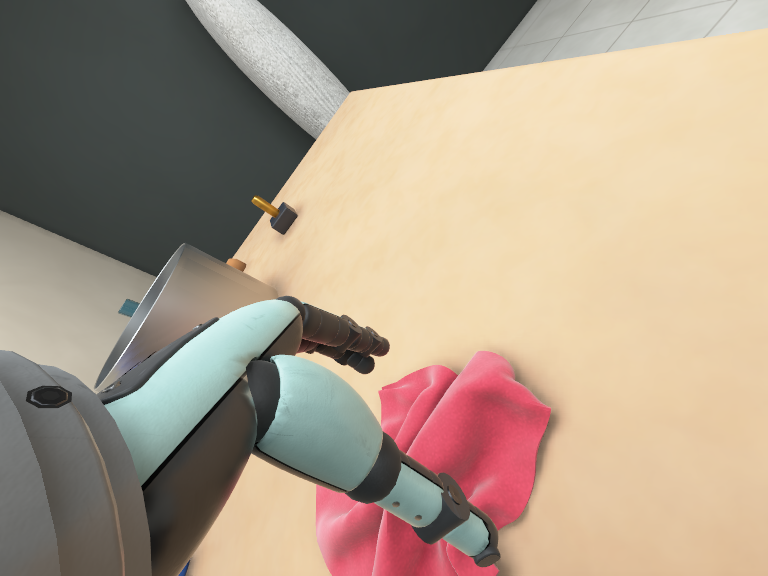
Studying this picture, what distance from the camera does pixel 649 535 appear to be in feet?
0.46

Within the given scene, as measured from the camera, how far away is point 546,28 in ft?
5.86

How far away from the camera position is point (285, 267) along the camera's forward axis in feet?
2.11

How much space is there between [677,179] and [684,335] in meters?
0.10

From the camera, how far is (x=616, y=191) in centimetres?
22.6

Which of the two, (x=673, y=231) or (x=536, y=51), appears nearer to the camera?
(x=673, y=231)

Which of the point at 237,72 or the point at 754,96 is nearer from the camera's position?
the point at 754,96

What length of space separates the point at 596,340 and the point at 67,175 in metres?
2.24

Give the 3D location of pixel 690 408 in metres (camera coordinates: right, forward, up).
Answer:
(0.146, 0.151, -0.057)

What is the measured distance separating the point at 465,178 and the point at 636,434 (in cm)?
28.2

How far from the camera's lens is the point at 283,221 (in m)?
0.74

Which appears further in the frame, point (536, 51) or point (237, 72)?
point (536, 51)

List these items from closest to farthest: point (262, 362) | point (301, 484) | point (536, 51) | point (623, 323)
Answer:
point (262, 362), point (623, 323), point (301, 484), point (536, 51)

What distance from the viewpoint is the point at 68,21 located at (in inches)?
52.36

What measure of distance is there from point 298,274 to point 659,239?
502 mm

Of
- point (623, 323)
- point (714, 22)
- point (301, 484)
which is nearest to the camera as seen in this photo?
point (623, 323)

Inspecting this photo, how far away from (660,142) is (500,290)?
0.482 feet

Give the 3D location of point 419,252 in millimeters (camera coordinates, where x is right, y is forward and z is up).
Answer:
(40, 354, 40)

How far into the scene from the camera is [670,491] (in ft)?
0.47

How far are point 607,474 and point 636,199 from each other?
173mm

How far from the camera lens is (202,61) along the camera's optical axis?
1543 millimetres

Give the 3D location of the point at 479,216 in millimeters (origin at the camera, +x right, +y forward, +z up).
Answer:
(95, 313, 71)

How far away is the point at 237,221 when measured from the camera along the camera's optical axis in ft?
6.35
